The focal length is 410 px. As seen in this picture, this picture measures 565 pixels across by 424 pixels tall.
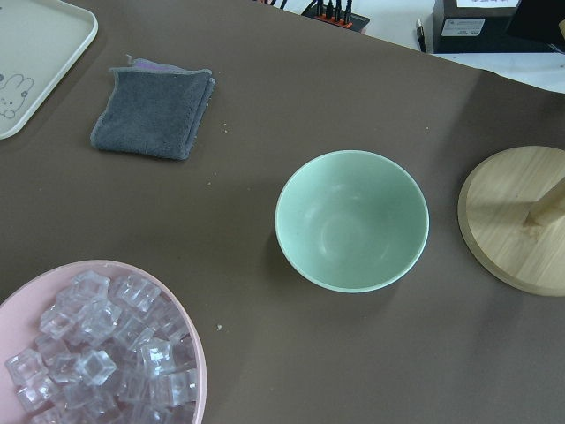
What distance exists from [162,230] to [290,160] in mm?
160

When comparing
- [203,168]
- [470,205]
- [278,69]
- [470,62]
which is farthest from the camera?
[470,62]

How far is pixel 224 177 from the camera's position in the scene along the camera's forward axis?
0.46 metres

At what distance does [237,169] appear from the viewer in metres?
0.46

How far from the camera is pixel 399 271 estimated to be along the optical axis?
340 mm

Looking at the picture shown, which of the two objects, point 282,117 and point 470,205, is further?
point 282,117

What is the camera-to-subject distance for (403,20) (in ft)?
2.07

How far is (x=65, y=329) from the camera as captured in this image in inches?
13.88

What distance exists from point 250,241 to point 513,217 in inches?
10.13

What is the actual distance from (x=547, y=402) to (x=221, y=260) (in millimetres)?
317

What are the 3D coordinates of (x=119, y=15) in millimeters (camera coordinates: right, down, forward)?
(-231, -276, 575)

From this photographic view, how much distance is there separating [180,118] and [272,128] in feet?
0.35

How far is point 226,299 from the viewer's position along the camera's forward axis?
0.41m

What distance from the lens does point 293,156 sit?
1.499ft

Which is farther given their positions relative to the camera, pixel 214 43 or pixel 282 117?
pixel 214 43

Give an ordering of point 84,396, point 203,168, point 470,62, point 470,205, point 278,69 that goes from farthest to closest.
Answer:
point 470,62 > point 278,69 > point 203,168 > point 470,205 > point 84,396

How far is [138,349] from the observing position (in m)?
0.33

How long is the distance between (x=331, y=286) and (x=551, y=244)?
0.21 metres

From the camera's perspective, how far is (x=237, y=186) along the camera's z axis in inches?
17.80

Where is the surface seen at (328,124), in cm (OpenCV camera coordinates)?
(5.2, -9.9, 46.6)

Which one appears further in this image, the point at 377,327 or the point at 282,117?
the point at 282,117

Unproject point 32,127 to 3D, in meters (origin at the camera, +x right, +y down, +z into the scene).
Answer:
(-0.323, -0.107, 0.523)

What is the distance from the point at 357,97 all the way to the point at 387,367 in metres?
0.29
